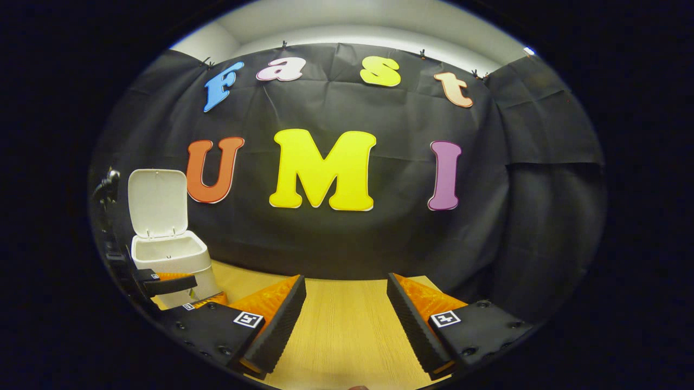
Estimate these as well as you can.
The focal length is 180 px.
How far does the spot at column 217, row 203 lie from the point of view of this shot?
A: 5.0 inches B: 44.4 inches C: 10.3 inches D: 21.4 inches
-> D: 21.4 inches
Guess how far the spot at column 445, row 164 is from the lens.
A: 37.9 inches B: 22.8 inches
-> B: 22.8 inches
I need the actual distance from the spot at column 426, row 145 to the spot at column 297, row 142, not the on-screen one.
A: 18.5 inches B: 33.0 inches C: 10.4 inches D: 58.9 inches
-> A: 18.5 inches
